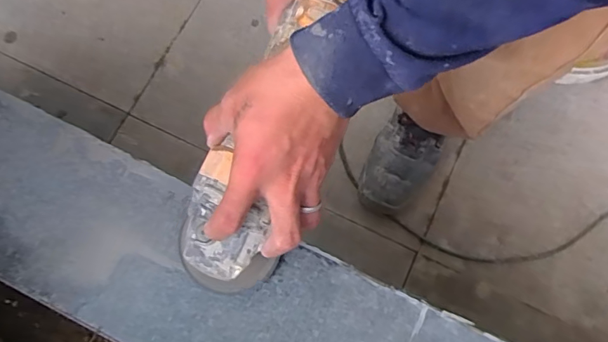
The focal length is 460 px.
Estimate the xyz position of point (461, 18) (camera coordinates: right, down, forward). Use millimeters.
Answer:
(84, -81, 259)

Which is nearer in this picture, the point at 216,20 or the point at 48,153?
the point at 48,153

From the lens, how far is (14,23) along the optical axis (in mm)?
913

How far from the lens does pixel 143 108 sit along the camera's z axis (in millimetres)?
869

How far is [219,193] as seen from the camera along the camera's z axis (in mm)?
316

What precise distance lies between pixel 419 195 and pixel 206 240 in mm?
596

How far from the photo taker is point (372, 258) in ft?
2.639

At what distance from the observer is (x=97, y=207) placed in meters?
0.409

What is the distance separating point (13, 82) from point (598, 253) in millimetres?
1129

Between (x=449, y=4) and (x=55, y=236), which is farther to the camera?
(x=55, y=236)

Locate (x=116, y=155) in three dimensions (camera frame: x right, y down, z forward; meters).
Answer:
(-0.178, -0.014, 0.426)

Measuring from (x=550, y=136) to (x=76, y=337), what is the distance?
0.885 metres

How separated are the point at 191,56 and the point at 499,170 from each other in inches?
24.88

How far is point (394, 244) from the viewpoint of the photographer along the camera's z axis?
0.822 metres

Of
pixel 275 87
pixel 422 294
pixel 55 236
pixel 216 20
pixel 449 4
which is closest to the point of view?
pixel 449 4

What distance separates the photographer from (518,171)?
0.890m

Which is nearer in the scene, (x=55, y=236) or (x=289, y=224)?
(x=289, y=224)

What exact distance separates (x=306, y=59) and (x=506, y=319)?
0.706m

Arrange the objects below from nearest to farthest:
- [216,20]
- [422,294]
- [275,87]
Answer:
[275,87] → [422,294] → [216,20]

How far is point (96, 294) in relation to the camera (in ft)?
1.269

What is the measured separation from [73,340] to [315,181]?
343 mm

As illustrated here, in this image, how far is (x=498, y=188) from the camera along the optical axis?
0.874 meters

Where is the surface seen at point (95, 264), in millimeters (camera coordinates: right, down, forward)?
(-186, 83, 394)
